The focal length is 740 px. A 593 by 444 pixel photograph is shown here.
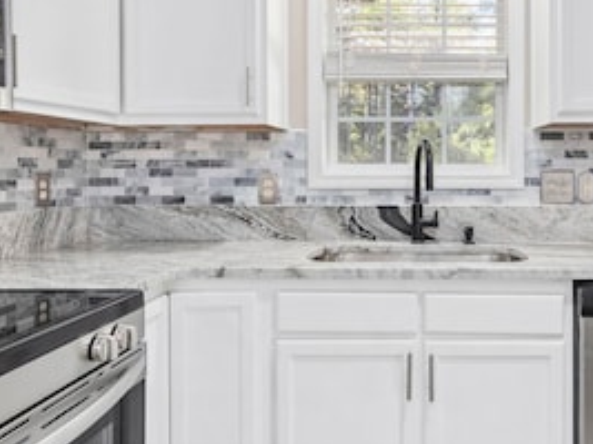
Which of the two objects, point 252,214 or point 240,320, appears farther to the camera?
point 252,214

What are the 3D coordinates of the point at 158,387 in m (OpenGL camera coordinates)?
(-0.37, -0.46, -2.21)

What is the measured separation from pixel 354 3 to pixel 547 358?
1641 mm

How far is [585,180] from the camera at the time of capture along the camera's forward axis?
2738 millimetres

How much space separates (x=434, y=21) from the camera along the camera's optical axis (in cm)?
290

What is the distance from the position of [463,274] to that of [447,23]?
124 centimetres

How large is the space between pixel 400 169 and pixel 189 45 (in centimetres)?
94

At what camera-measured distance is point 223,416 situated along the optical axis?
227cm

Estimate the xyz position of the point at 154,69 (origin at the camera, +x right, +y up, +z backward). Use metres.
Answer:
(-0.48, 0.54, -2.67)

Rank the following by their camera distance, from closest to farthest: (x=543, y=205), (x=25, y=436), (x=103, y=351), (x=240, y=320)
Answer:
(x=25, y=436), (x=103, y=351), (x=240, y=320), (x=543, y=205)

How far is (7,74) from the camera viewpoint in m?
1.91

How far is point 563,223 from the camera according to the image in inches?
108

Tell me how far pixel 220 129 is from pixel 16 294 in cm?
127

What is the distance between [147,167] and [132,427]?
138cm

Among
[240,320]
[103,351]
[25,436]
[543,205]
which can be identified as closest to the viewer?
[25,436]

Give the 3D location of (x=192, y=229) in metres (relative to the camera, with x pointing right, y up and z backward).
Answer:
(-0.39, -0.02, -3.02)

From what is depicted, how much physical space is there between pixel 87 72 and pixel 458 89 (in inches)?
55.4

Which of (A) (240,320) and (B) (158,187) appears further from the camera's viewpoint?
(B) (158,187)

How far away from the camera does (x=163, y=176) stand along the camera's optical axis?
120 inches

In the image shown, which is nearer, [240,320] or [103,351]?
[103,351]

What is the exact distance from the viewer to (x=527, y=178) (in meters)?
2.81

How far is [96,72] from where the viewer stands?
2.53m

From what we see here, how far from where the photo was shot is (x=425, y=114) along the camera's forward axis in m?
2.98
